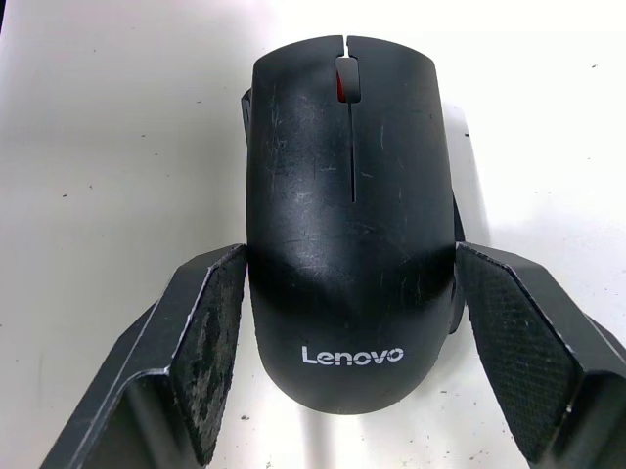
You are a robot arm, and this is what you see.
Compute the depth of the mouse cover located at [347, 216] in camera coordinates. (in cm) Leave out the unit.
9.8

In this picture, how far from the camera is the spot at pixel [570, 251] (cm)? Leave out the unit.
12.6

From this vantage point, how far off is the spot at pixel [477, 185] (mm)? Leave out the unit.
132

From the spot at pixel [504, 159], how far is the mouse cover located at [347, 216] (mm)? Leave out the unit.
73

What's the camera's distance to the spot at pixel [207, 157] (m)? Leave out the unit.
0.133

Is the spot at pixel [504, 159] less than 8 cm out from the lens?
No

